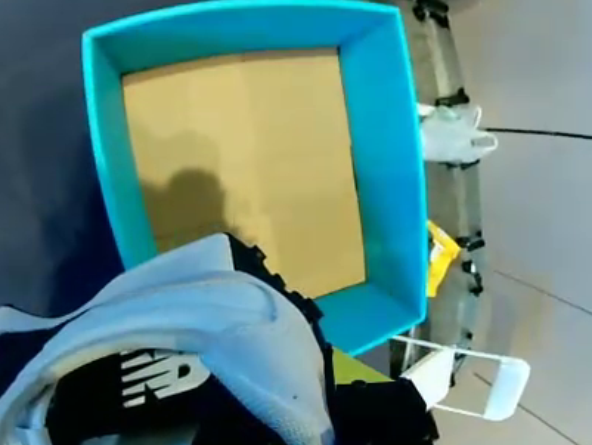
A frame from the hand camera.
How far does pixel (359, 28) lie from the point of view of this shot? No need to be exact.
0.3 m.
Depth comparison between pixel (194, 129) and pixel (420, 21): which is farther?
Pixel (420, 21).
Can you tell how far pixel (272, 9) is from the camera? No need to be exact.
0.2 m.
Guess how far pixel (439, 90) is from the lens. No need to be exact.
1.4 m.
